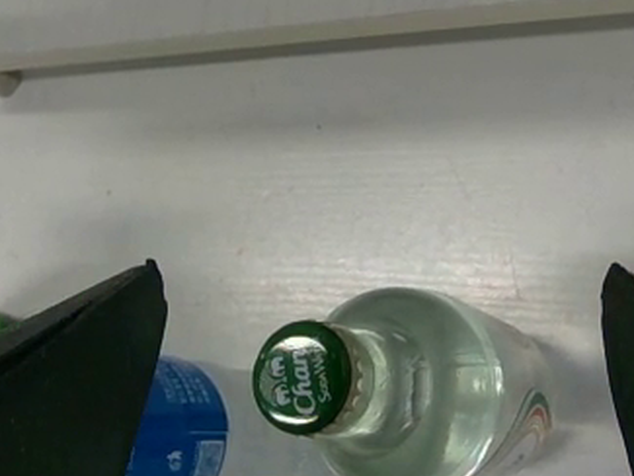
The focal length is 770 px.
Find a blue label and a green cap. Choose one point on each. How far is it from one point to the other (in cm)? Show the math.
Blue label: at (180, 445), depth ≈ 24.5 cm
Green cap: at (301, 373), depth ≈ 18.3 cm
Gap across the image ≈ 6.1 cm
Depth gap = 24.5 - 18.3 = 6.2 cm
Total distance = √(gap across the image² + depth gap²) = √(6.1² + 6.2²) = 8.7 cm
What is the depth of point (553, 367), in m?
0.325
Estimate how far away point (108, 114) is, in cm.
46.7
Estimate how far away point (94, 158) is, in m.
0.461
